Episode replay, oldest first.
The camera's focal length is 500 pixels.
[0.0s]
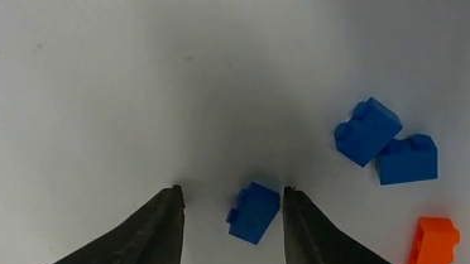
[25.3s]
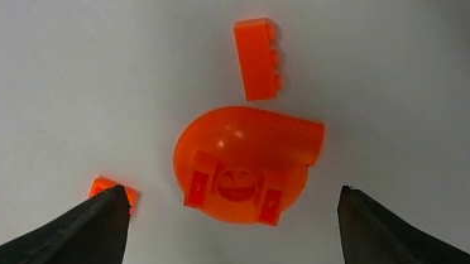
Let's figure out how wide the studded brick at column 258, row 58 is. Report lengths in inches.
0.5in

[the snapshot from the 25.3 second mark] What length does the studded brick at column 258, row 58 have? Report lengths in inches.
1.0in

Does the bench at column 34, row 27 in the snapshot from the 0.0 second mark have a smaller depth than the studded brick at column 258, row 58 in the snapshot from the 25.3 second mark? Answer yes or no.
yes

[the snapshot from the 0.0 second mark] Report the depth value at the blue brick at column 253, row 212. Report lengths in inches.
5.9in

